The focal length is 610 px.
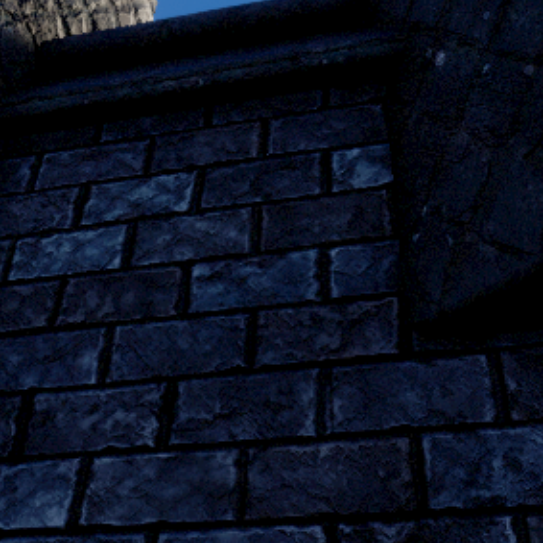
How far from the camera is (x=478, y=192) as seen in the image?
1.29m

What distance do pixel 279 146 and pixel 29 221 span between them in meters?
0.78

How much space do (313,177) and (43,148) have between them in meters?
0.94

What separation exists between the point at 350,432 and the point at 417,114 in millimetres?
794

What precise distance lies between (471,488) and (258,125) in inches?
43.5

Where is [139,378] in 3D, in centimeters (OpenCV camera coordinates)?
(-31, 24, 161)

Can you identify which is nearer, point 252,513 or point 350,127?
point 252,513

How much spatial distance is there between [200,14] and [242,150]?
699 millimetres

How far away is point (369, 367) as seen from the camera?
1.44m

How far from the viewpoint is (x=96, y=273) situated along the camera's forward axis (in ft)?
5.85

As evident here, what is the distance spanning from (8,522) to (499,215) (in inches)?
49.9

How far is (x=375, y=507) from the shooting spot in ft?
4.38

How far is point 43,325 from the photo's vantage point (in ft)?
5.80

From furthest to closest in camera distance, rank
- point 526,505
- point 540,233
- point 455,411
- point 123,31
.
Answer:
point 123,31 > point 455,411 > point 526,505 > point 540,233

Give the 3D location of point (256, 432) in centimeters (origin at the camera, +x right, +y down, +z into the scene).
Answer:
(-2, 34, 147)

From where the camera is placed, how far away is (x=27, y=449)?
64.3 inches

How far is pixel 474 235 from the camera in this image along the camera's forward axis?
1283 millimetres

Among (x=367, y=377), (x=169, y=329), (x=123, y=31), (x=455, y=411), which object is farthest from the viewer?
(x=123, y=31)

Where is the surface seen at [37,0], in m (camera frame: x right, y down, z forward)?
(-0.91, -1.06, 2.34)

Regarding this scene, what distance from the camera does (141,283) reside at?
5.66ft

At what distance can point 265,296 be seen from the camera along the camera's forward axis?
5.23 ft

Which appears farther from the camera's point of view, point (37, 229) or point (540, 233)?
point (37, 229)
